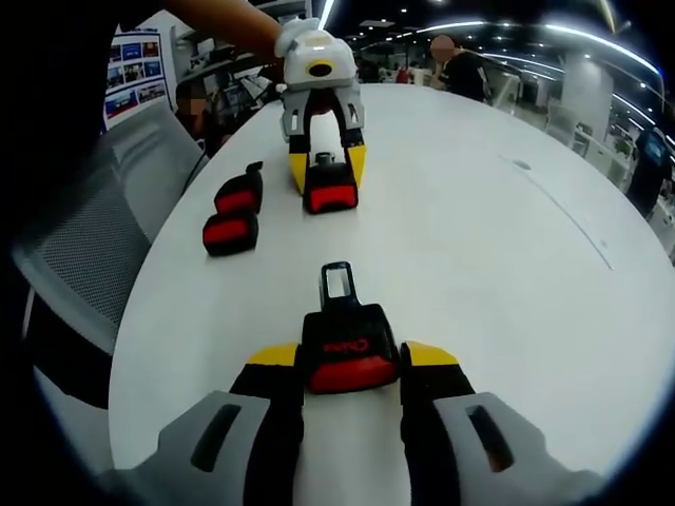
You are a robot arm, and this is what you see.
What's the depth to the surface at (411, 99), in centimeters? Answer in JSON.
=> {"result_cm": 79.9}
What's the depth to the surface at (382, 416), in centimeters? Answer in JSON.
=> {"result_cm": 9.9}
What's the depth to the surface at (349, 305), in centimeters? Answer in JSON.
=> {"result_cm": 13.3}
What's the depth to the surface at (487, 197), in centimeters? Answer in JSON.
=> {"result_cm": 24.2}
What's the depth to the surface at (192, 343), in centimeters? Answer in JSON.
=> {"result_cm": 13.2}
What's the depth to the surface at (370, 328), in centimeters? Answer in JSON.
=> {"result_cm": 11.6}
